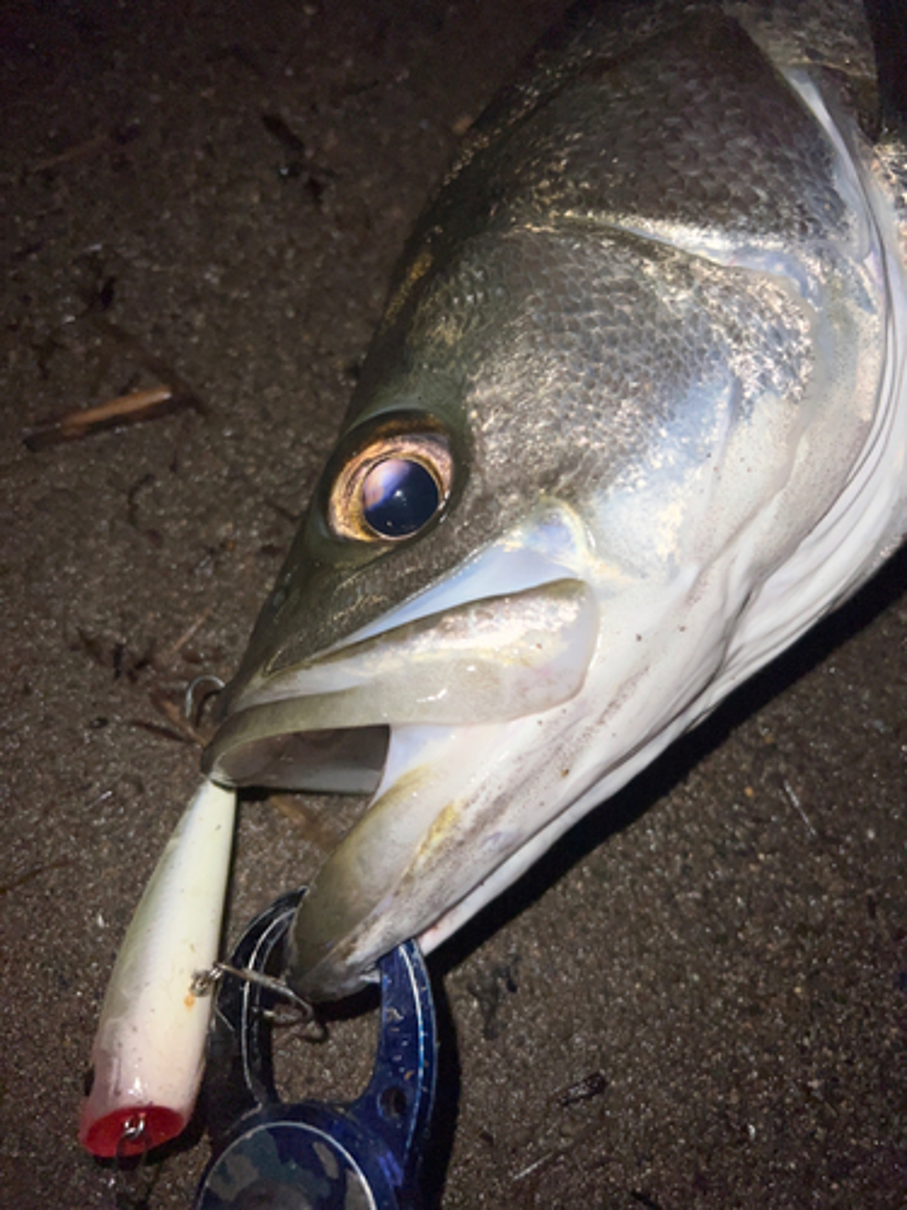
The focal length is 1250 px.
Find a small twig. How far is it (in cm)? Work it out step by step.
Position in the image: (107, 417)
Opposite edges: (25, 439), (189, 398)
Size in pixels = √((189 − 25)² + (439 − 398)²) = 169 px
Real size ≈ 4.0 cm
Depth = focal length × real size / size in pixels = 1250 × 4.0 / 169 = 29.6 cm
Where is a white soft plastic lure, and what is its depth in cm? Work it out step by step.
Position in the image: (163, 990)
Opposite edges: (119, 1155), (211, 782)
Size in pixels = √((211 − 119)² + (1155 − 782)²) = 384 px
Real size ≈ 6.8 cm
Depth = focal length × real size / size in pixels = 1250 × 6.8 / 384 = 22.1 cm
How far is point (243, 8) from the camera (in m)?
0.329
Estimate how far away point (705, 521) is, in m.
0.198
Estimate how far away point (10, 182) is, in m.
0.315
